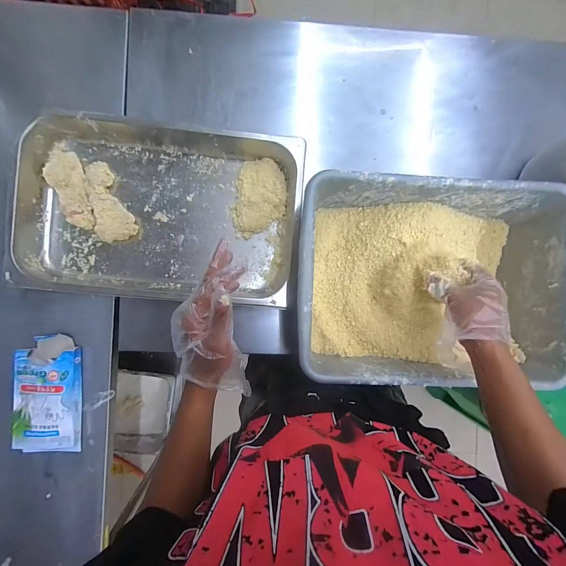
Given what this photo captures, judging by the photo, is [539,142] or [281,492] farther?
[539,142]

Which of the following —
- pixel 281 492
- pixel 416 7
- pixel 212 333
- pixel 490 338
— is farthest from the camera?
pixel 416 7

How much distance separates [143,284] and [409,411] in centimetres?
54.0

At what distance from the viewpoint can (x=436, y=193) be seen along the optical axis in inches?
19.87

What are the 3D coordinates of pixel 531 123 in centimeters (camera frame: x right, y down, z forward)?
(54.8, -35.2, 67.5)

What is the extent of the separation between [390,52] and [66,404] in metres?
0.985

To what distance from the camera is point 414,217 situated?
53.3 cm

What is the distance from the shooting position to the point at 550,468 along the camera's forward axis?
312mm

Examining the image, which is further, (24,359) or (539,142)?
(539,142)

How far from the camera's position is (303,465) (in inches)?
10.85

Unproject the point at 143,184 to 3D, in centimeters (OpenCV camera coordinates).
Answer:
(-28.9, -20.1, 58.7)

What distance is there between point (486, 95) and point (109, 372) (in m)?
1.002

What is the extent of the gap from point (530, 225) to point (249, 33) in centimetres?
68.8

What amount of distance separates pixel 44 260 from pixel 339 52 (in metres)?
0.751

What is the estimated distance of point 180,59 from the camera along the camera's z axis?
602mm

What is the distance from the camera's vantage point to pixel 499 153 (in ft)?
2.176

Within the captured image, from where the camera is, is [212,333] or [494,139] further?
[494,139]

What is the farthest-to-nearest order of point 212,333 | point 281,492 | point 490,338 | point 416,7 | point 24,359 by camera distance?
1. point 416,7
2. point 24,359
3. point 490,338
4. point 212,333
5. point 281,492

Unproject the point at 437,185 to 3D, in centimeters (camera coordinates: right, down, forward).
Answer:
(25.2, -15.9, 49.1)

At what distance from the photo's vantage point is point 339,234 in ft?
1.886

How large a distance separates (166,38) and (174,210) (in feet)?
1.139

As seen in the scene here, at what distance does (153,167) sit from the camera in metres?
0.588

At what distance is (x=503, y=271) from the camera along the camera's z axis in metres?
0.607
